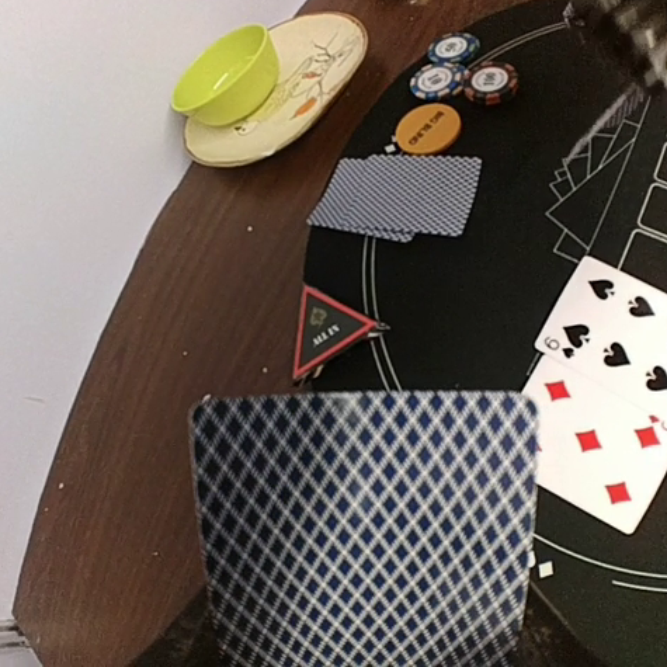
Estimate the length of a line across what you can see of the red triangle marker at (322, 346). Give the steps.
Actual size ≈ 4.6 cm
Opposite edges: (309, 372), (344, 305)
Size in the image = √((344 - 309)² + (372 - 305)²) = 76 px
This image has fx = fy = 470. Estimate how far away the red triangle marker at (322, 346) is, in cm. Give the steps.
Distance from the camera = focal length · actual size / size in the image = 470 · 4.6 / 76 = 28.4 cm
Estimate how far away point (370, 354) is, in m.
0.28
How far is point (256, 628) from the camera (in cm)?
6.8
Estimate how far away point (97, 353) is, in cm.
41.3
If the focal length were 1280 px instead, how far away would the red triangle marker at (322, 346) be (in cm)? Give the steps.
Distance from the camera = focal length · actual size / size in the image = 1280 · 4.6 / 76 = 77.5 cm
